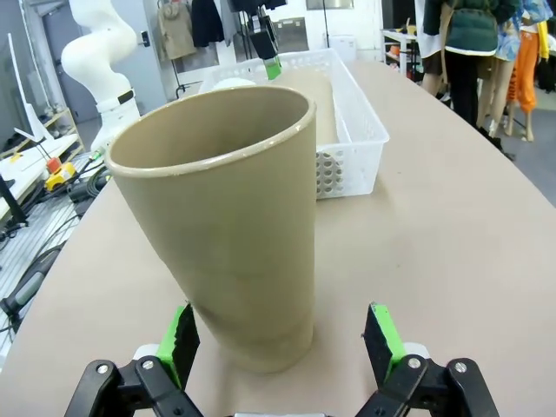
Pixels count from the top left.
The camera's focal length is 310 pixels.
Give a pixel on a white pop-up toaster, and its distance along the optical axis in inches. not in this picture
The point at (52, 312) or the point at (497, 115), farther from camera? point at (497, 115)
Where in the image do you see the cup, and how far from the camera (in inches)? (235, 217), 4 inches
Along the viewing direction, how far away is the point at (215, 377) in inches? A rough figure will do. 8
